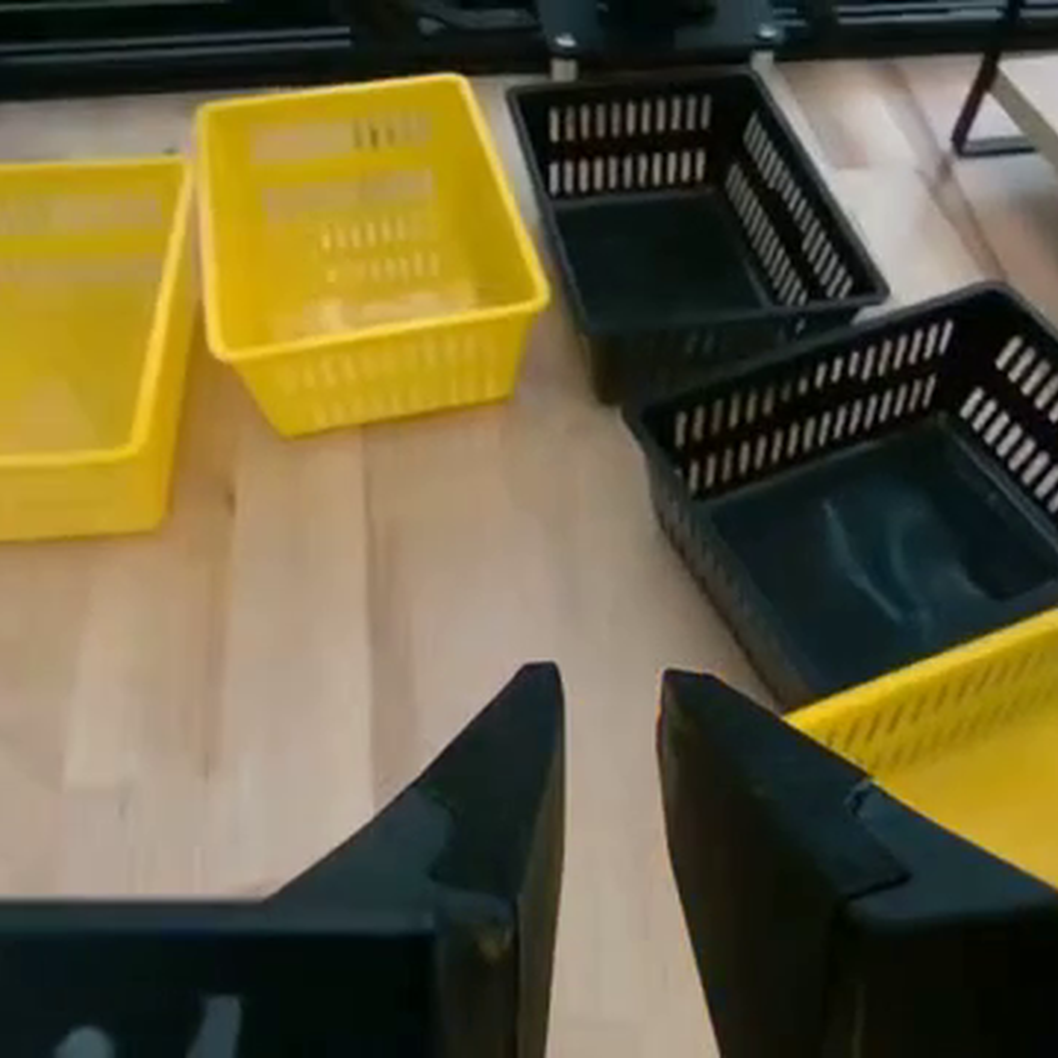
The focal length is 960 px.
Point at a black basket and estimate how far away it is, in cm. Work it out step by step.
Pixel: (709, 254)
Opposite edges: (554, 251), (815, 169)
Apparent size = sqrt((815 - 554)**2 + (251 - 169)**2) = 274 px
Physical size ~ 11.6 cm
Depth = focal length * physical size / apparent size = 960 * 11.6 / 274 = 40.6 cm
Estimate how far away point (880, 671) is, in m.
0.307
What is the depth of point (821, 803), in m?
0.072
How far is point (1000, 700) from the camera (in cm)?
27.5
